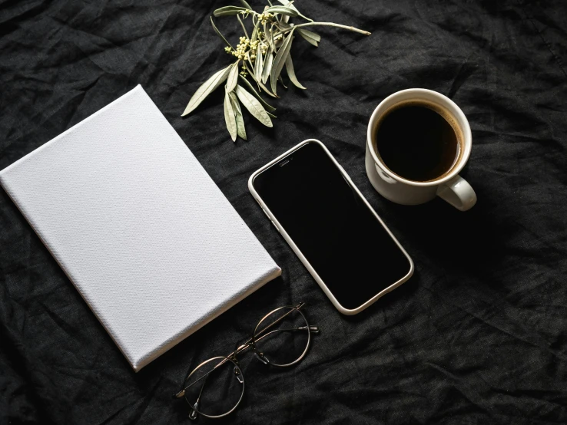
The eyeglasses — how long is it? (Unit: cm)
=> roughly 12.2 cm
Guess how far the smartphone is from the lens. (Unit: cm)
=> roughly 71.2 cm
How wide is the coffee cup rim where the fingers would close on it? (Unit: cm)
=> roughly 8.5 cm
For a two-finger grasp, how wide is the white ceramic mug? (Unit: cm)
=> roughly 8.9 cm
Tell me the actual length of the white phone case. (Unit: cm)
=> roughly 14.7 cm
